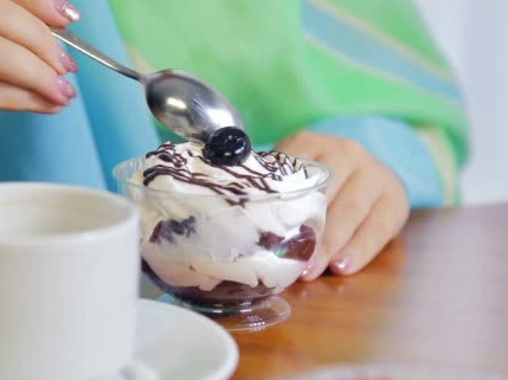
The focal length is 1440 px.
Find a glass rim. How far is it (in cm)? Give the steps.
Position in the image: (249, 198)
Opposite edges: (114, 176), (327, 184)
Size in pixels = sqrt((327 - 114)**2 + (184 - 176)**2) = 213 px
Real size ~ 9.2 cm
Depth = focal length * real size / size in pixels = 1440 * 9.2 / 213 = 62.2 cm
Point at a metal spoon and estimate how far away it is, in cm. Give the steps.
Position in the image: (171, 96)
Opposite edges: (52, 32), (242, 127)
Size in pixels = sqrt((242 - 52)**2 + (127 - 32)**2) = 212 px
Real size ~ 9.8 cm
Depth = focal length * real size / size in pixels = 1440 * 9.8 / 212 = 66.6 cm
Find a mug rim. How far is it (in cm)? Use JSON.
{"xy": [25, 240], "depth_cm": 47.1}
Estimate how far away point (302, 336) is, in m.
0.589
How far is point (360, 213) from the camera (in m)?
0.721
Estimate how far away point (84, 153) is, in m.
0.807
